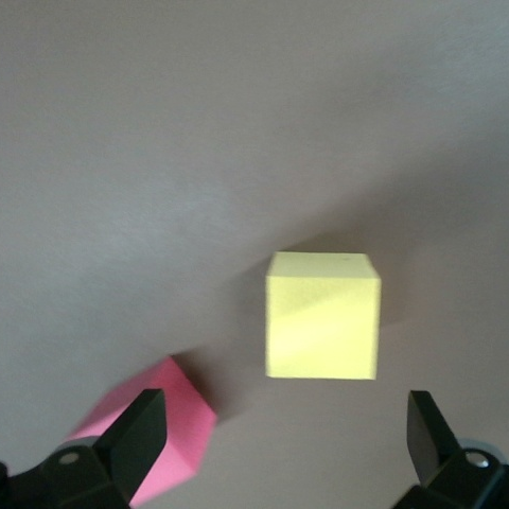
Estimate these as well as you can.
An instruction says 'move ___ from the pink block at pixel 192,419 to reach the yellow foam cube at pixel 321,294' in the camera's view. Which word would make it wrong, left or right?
left
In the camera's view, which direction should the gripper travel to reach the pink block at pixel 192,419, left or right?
left
